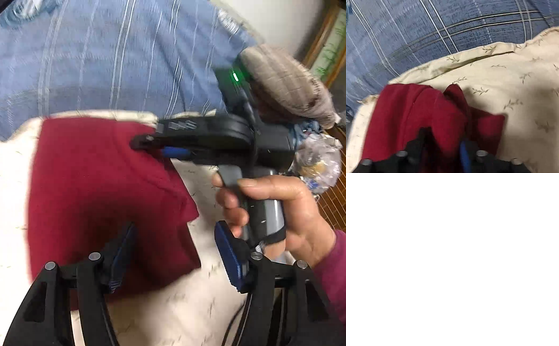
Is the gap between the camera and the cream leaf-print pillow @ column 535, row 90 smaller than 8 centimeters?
No
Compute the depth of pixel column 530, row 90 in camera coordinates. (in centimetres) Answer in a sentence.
Looking through the camera, pixel column 530, row 90 is about 13.2 centimeters away.
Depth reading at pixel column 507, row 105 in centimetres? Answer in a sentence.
The distance between the lens and pixel column 507, row 105 is 13.8 centimeters.
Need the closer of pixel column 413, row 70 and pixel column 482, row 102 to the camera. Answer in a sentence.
Measured from the camera, the closer of pixel column 413, row 70 and pixel column 482, row 102 is pixel column 482, row 102.
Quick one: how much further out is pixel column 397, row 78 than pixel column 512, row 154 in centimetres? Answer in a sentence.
Behind pixel column 512, row 154, at a greater camera distance, sits pixel column 397, row 78, by 16.5 centimeters.
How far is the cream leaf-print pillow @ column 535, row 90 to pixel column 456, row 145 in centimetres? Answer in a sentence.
distance from the cream leaf-print pillow @ column 535, row 90 to pixel column 456, row 145 is roughly 11.9 centimeters
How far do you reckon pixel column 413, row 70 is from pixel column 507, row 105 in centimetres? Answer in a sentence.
Pixel column 413, row 70 and pixel column 507, row 105 are 19.7 centimeters apart.
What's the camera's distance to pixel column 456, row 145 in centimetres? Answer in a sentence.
From the lens, pixel column 456, row 145 is about 8.9 centimeters away.
